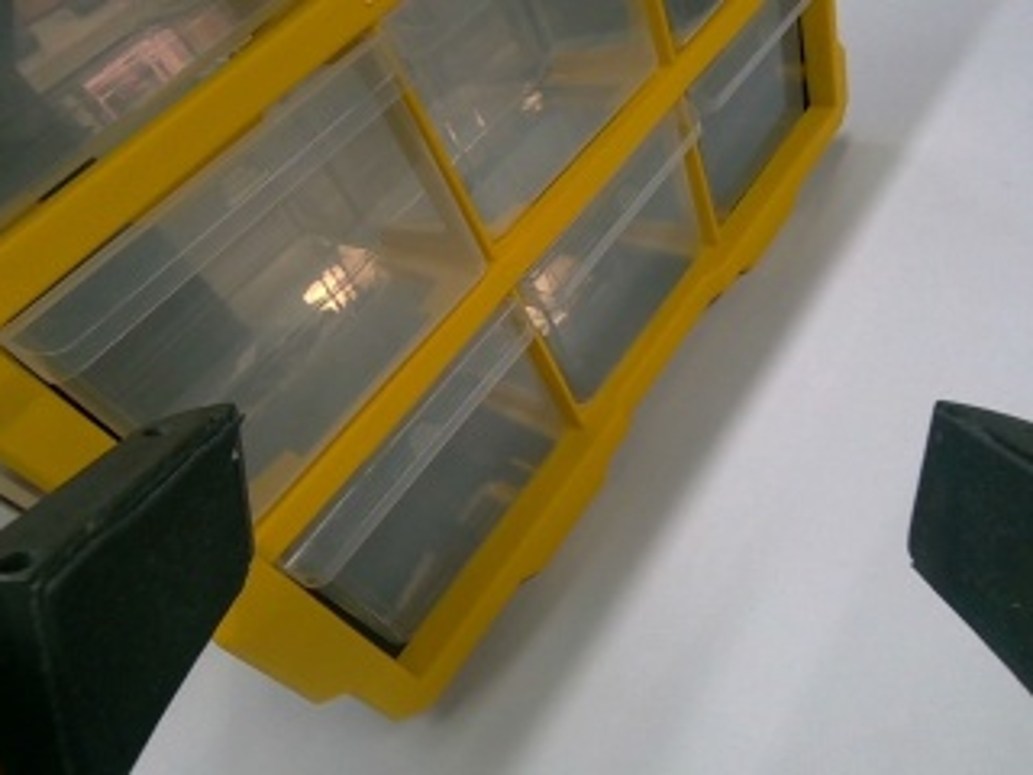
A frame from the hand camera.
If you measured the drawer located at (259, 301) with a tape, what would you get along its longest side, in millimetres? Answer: Maybe 115 mm.
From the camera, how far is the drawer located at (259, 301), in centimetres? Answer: I'd estimate 18.5 cm.
